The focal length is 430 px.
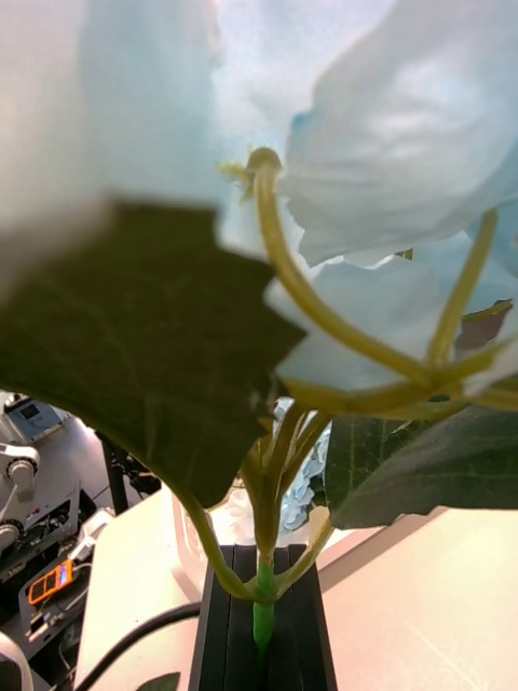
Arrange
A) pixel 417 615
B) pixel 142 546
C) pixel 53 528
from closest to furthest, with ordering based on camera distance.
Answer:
pixel 417 615, pixel 142 546, pixel 53 528

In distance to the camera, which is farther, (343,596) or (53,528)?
(53,528)

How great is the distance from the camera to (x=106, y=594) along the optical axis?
70.4cm

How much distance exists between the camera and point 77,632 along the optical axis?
5.407ft

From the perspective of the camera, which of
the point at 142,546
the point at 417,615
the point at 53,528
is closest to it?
the point at 417,615

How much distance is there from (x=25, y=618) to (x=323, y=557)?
5.775 feet

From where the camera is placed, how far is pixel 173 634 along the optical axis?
57.1 centimetres

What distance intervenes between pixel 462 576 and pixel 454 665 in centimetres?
9.2

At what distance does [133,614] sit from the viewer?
2.079 ft

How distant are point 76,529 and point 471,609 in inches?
85.35

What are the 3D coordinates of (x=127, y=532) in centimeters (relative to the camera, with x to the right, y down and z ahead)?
(-24.8, 36.7, 83.2)

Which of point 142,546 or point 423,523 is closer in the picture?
point 423,523

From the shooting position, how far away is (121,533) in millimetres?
841

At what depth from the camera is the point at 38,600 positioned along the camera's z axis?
5.648ft

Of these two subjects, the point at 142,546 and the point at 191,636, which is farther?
the point at 142,546

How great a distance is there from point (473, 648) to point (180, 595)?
0.40 meters

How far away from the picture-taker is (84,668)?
0.59 metres

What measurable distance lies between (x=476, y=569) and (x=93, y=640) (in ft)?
1.80

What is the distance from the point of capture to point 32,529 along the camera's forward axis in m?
2.29

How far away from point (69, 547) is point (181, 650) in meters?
1.81

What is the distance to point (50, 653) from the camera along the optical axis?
1.60m

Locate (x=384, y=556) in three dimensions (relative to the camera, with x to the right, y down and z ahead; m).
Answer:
(0.163, 0.261, 0.525)

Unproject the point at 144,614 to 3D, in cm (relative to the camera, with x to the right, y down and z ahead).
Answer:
(-16.3, 39.9, 62.5)
